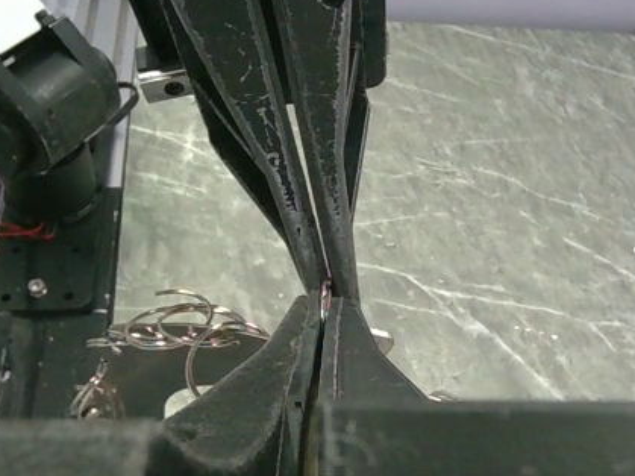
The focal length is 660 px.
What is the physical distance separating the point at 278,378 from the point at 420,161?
1.693 feet

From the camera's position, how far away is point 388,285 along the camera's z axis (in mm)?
506

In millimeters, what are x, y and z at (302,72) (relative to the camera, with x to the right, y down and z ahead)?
(-3, -38, 153)

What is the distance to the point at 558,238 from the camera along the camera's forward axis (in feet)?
1.823

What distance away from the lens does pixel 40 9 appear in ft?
1.327

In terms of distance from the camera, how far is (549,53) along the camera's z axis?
0.727 metres

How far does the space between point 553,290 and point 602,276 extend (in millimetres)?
50

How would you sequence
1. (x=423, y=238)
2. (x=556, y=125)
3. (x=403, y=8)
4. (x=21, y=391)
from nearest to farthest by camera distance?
1. (x=21, y=391)
2. (x=423, y=238)
3. (x=556, y=125)
4. (x=403, y=8)

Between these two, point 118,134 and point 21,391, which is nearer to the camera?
point 21,391

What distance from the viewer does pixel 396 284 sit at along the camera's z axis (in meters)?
0.508

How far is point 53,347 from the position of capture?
0.445 metres

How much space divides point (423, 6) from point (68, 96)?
0.478m

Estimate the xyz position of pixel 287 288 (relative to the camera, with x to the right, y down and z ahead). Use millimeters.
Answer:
(-22, 38, 495)

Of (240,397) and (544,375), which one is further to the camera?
(544,375)

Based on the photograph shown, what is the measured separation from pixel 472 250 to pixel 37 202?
1.087 feet

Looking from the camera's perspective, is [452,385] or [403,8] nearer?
[452,385]

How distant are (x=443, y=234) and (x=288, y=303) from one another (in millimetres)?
148

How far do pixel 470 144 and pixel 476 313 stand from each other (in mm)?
189

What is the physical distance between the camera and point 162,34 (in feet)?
0.623

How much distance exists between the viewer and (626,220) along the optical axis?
1.895 feet

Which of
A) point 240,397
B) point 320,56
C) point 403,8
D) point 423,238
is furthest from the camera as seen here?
point 403,8

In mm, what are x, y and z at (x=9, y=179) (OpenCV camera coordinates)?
(-197, -38, 433)

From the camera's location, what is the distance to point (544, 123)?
64.9 centimetres
